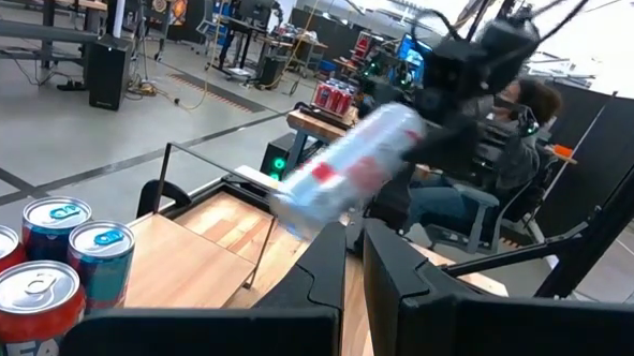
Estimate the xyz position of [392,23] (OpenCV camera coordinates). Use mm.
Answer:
(1103, -2278, 5096)

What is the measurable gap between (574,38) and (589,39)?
0.525 feet

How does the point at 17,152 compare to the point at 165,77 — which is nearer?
the point at 17,152

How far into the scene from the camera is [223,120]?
429.4 centimetres

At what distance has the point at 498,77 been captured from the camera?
394mm

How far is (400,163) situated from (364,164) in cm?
4.6

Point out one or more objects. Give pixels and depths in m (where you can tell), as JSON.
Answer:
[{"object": "held can", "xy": [347, 173], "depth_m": 0.298}, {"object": "person seated", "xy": [505, 156]}]

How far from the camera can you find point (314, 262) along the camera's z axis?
7.6 centimetres

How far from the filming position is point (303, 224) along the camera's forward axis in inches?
11.17

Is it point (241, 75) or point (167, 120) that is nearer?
point (167, 120)

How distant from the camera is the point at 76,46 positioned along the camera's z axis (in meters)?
3.78

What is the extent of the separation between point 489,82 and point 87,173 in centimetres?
261.8

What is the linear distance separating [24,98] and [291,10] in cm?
374.3

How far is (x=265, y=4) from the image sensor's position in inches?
207.65

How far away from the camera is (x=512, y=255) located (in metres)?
0.69

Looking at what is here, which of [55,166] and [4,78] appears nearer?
[55,166]

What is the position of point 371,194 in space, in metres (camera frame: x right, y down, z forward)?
(0.049, 0.015, 0.315)

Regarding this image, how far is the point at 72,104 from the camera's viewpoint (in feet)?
10.66
